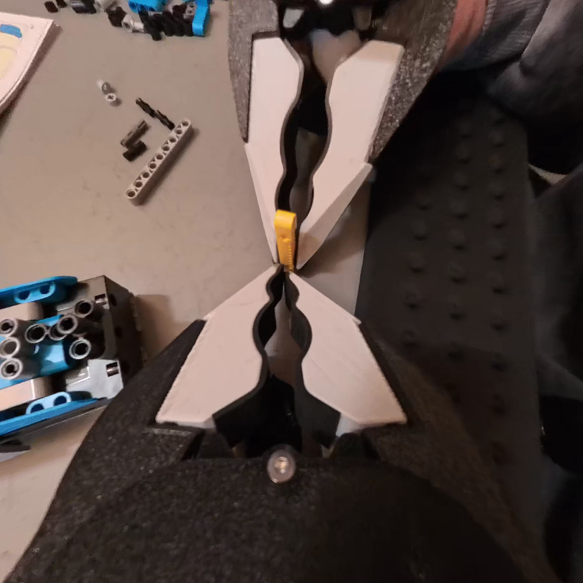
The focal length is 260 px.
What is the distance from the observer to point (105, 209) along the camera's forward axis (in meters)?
0.17

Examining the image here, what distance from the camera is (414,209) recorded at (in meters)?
0.16

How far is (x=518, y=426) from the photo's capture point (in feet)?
0.43

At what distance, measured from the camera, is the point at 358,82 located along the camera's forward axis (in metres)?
0.11

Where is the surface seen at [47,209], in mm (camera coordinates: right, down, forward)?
(-153, -51, 163)

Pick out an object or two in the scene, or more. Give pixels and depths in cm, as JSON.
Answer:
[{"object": "booklet", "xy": [1, 59], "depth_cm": 18.8}, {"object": "dark perforated seat", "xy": [447, 287], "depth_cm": 15.0}, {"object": "grey table", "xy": [73, 219], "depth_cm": 16.2}]

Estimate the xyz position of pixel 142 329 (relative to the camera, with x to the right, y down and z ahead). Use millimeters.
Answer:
(-84, 22, 147)

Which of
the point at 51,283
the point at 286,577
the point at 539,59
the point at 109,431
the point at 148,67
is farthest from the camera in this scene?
the point at 148,67

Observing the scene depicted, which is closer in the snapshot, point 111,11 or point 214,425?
point 214,425

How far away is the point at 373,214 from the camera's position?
0.568 feet

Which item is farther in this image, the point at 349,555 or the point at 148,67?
the point at 148,67

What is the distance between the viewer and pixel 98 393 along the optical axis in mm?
107

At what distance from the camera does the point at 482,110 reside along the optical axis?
192 millimetres

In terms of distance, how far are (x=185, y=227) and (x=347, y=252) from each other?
0.347ft

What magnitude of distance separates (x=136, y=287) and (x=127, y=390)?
0.334 feet

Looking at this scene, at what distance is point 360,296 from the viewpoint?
0.16 meters

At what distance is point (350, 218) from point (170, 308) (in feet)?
0.42

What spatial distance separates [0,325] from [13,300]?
0.02m
